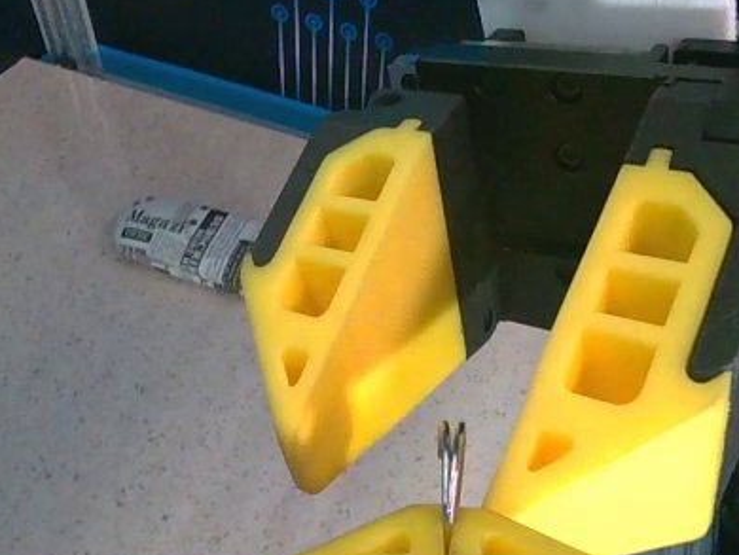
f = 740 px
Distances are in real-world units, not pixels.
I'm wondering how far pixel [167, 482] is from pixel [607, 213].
17.6 in
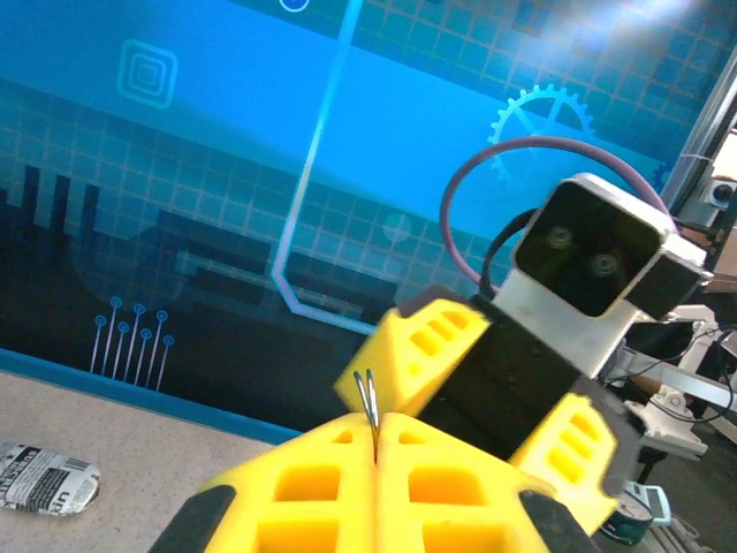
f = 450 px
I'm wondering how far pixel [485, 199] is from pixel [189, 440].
22.1 in
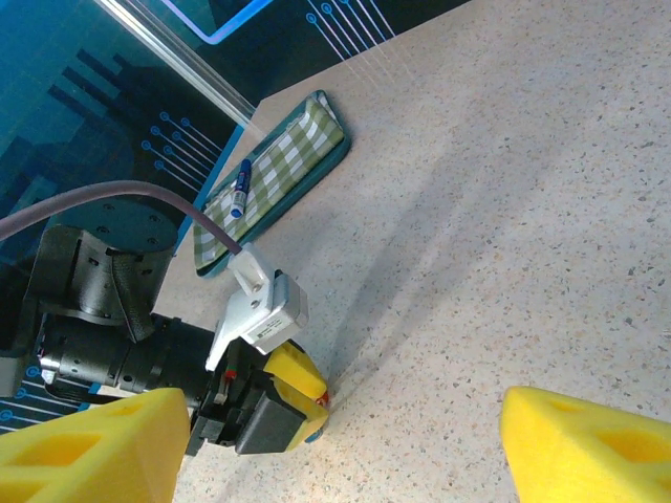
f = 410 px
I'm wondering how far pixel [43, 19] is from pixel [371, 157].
25.2 in
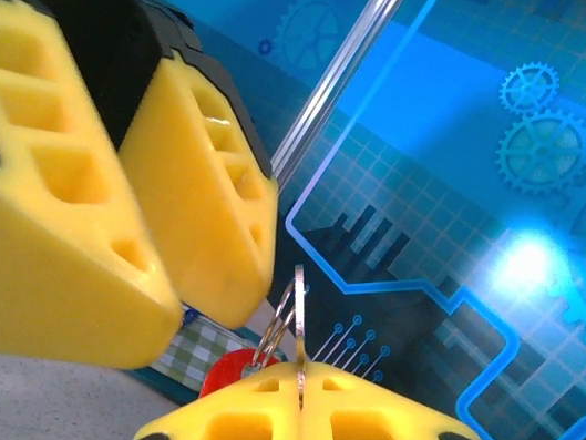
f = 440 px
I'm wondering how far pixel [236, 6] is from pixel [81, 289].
28.4 in
